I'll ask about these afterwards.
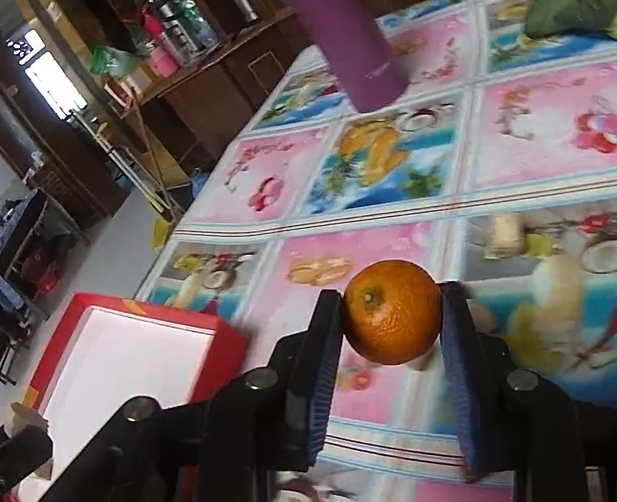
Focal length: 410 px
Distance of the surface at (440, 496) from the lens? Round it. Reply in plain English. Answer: That's 15 cm.
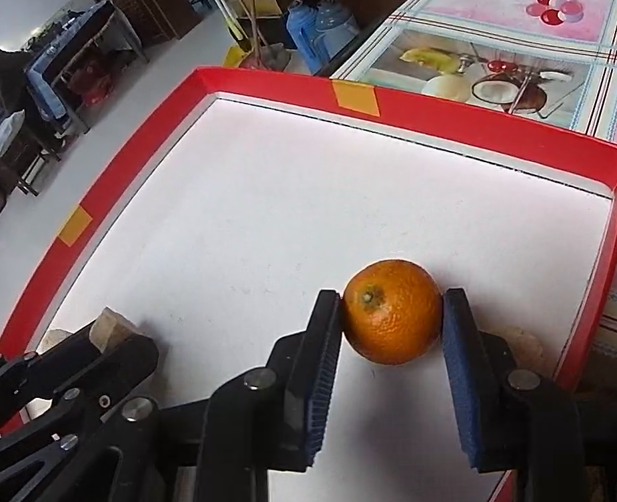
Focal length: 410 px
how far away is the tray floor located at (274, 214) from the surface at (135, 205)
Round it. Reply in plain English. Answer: roughly 11 cm
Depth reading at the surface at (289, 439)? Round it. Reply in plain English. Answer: About 8 cm from the camera.
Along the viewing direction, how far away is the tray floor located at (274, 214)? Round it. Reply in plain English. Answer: Approximately 19 cm.
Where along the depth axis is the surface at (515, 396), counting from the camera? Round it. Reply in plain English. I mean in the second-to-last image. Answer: I'd estimate 7 cm.
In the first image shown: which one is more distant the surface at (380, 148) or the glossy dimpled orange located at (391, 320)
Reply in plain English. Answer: The surface at (380, 148) is the more distant one.
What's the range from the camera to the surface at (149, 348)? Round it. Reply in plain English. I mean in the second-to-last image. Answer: Somewhere near 32 cm.
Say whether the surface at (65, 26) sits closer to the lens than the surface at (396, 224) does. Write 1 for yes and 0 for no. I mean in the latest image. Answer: 0
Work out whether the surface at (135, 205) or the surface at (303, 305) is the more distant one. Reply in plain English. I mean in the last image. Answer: the surface at (135, 205)
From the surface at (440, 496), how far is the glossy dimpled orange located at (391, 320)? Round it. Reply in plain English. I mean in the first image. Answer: They're about 10 cm apart.
